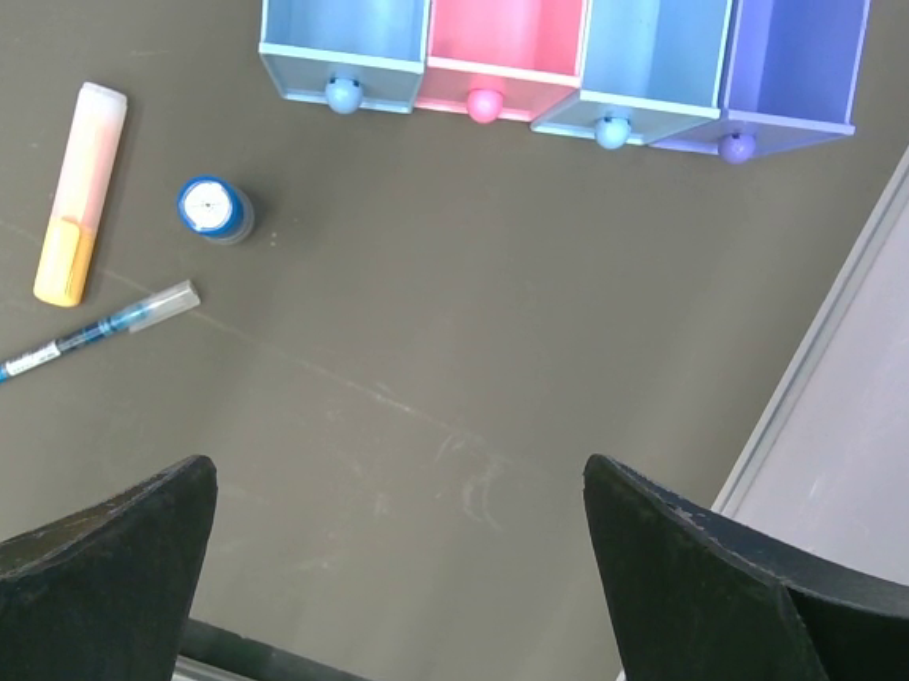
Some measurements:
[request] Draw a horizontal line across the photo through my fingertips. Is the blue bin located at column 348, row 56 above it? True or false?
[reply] True.
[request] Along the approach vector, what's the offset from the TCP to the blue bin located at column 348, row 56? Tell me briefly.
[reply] Around 202 millimeters to go.
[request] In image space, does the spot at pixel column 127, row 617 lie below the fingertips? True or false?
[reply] True.
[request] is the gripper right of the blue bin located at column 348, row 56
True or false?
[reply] true
